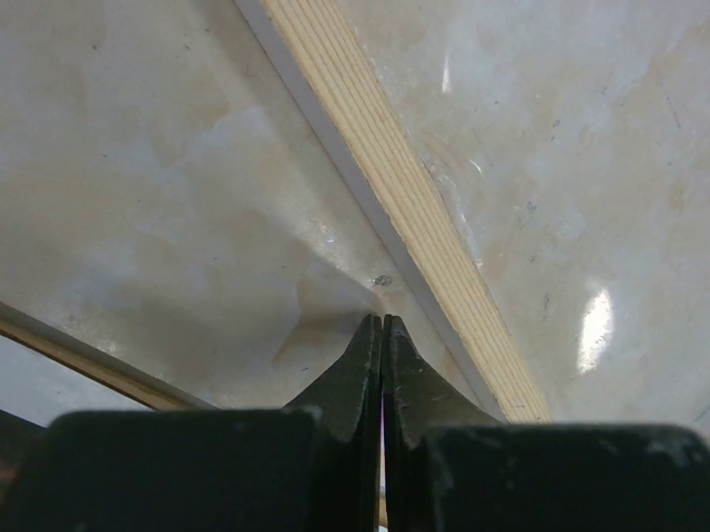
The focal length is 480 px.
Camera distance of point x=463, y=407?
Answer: 8.1 cm
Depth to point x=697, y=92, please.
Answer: 17.2 cm
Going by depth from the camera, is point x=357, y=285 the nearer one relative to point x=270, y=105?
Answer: no
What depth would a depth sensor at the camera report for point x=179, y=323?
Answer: 13.1 cm
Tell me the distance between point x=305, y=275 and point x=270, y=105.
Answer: 4.7 cm
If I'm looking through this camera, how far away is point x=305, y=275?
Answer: 14.0 cm
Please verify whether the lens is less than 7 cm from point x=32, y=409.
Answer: no
